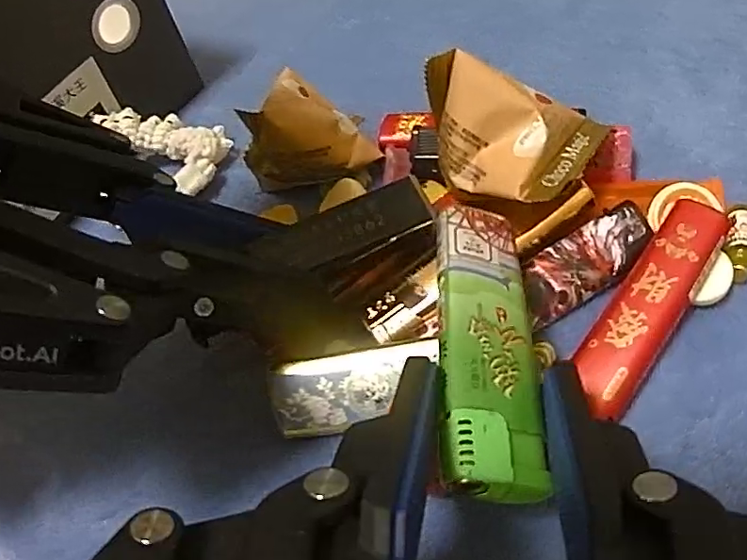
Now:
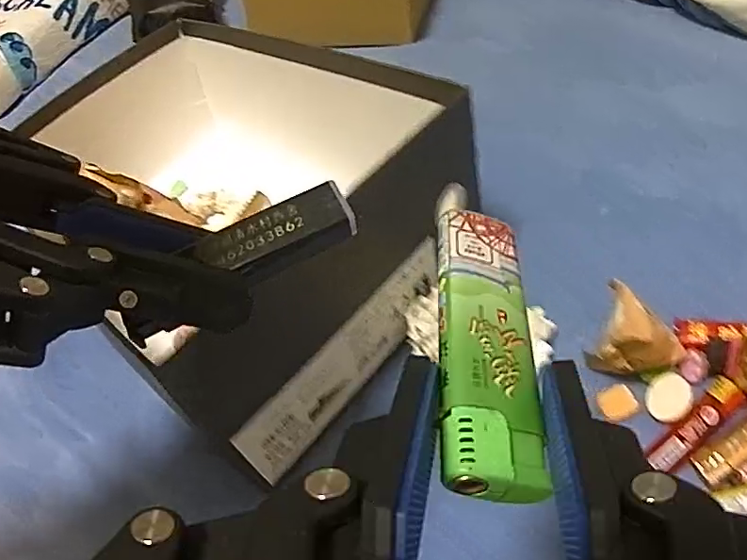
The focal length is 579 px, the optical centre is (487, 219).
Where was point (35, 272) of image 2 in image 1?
on the gripper
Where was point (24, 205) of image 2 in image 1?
moved
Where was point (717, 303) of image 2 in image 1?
hidden
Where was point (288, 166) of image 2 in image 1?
hidden
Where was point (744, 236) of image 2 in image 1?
[533, 22]
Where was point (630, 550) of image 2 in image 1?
on the gripper
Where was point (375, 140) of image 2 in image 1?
out of view
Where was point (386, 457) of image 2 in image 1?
on the gripper
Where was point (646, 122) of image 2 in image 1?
out of view
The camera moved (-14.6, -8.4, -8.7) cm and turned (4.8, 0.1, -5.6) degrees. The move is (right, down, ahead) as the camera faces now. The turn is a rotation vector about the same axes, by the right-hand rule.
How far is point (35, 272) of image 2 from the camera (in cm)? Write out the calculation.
Same point in image 1: it moves with the camera, so can't triangulate
Estimated depth: about 9.9 cm
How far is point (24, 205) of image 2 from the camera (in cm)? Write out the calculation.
Same point in image 1: it moved, so can't triangulate
Estimated depth: about 14.2 cm
